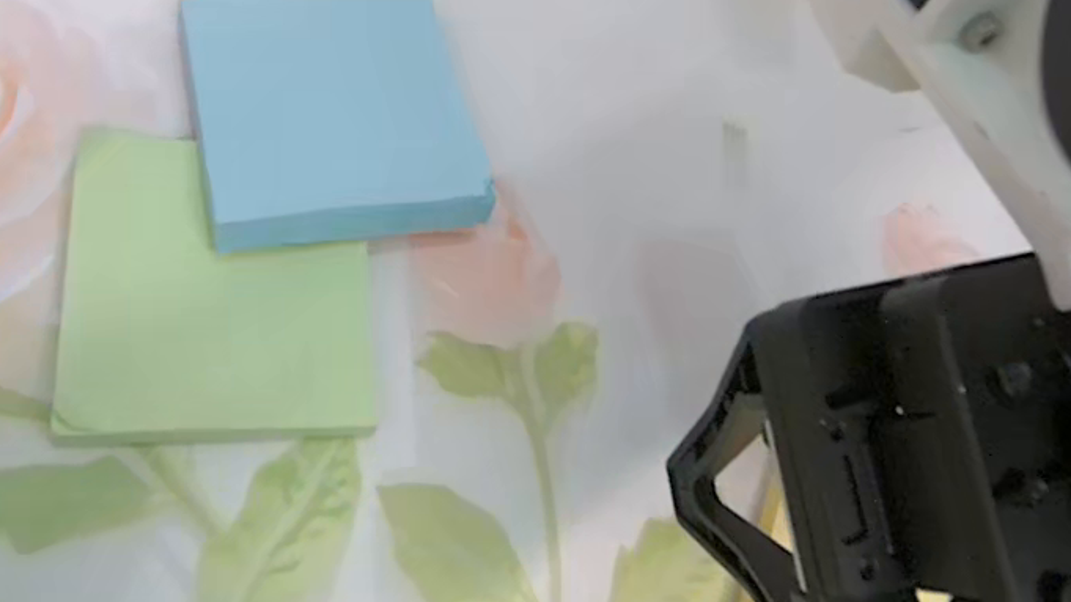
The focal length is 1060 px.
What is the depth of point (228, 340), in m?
0.270
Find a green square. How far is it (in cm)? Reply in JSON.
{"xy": [213, 345], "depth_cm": 26.8}
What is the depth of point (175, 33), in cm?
31.8
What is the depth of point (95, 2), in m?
0.314
